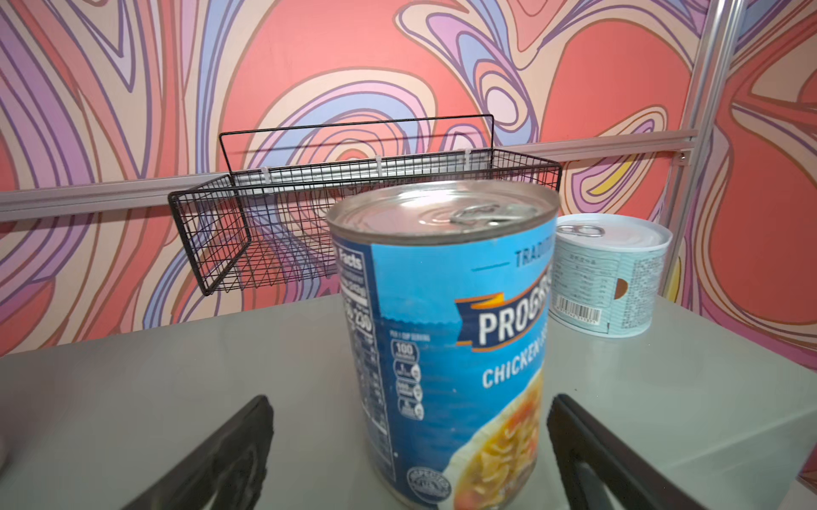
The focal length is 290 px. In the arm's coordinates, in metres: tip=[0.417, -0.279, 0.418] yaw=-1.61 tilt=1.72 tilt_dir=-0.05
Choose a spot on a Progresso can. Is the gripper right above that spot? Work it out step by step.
Progresso can: pixel (442, 309)
Spot straight below the gripper: (408, 415)
Offset right in the image ≈ 0.011 m
Offset up in the image ≈ -0.002 m
Image right, in the arm's axes = (cos(yaw), sin(yaw)) = (cos(-1.61), sin(-1.61)) = (-0.039, -0.999)
Image up, in the arm's axes = (-sin(yaw), cos(yaw)) = (0.999, -0.039)
Move = offset right × image right + offset up × image up = 0.011 × (-0.039, -0.999) + (-0.002) × (0.999, -0.039) = (-0.002, -0.011) m
New position = tip + move = (0.417, -0.279) + (-0.002, -0.011) = (0.415, -0.290) m
Distance to move = √((-0.002)² + (-0.011)²) = 0.011 m
Lined up (within 0.02 m)? 0.011 < 0.02, so yes
